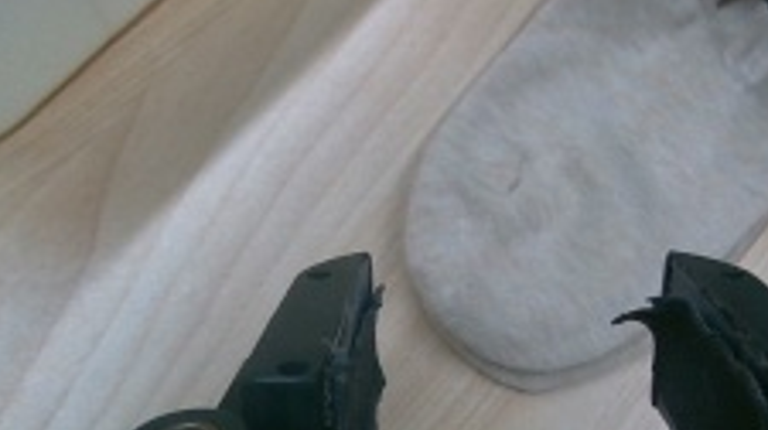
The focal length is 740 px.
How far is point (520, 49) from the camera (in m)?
0.204
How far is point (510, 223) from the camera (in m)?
0.193
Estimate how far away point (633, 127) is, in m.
0.203
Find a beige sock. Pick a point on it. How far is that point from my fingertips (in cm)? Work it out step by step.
Where the fingertips would meet: at (530, 337), depth ≈ 11.2 cm
Beige sock: at (657, 110), depth ≈ 20.4 cm
Forward = object depth − fingertip depth = 20.4 − 11.2 = 9.2 cm
Right of the fingertips ≈ 4.3 cm
Down from the fingertips ≈ -6.1 cm
Distance = √(forward² + right² + down²) = √(9.2² + 4.3² + (-6.1)²) = 11.8 cm
